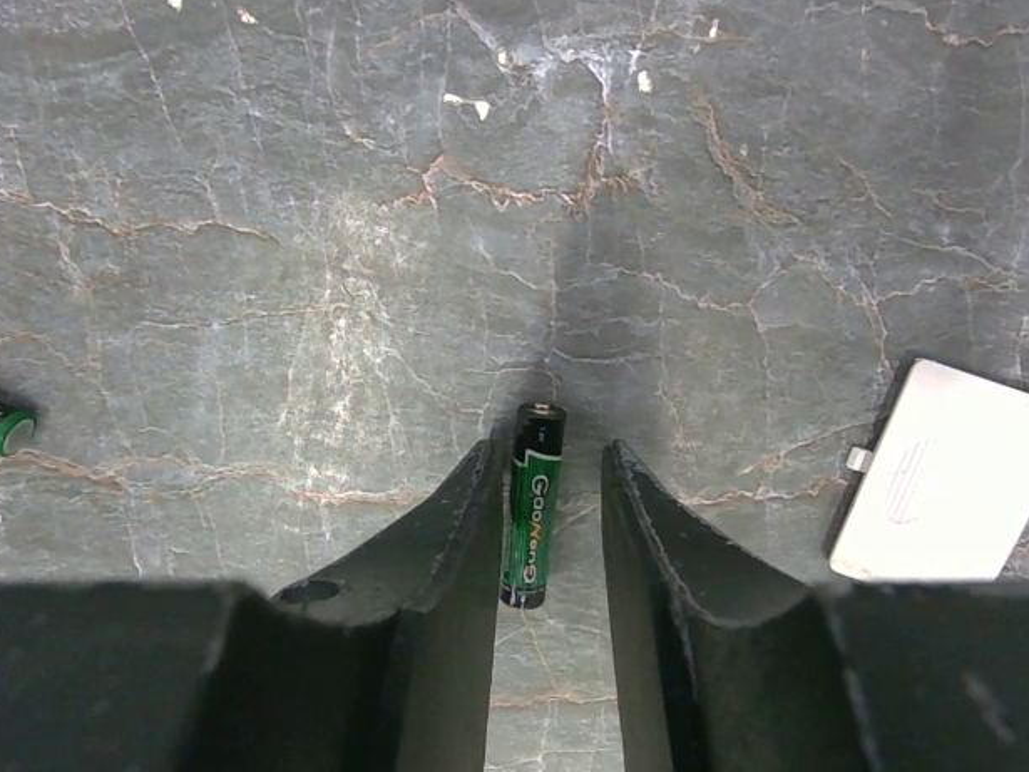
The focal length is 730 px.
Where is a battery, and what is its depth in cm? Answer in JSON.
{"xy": [541, 416], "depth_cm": 14.5}
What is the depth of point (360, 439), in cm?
15.3
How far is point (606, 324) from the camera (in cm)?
14.8
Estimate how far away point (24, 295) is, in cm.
14.7
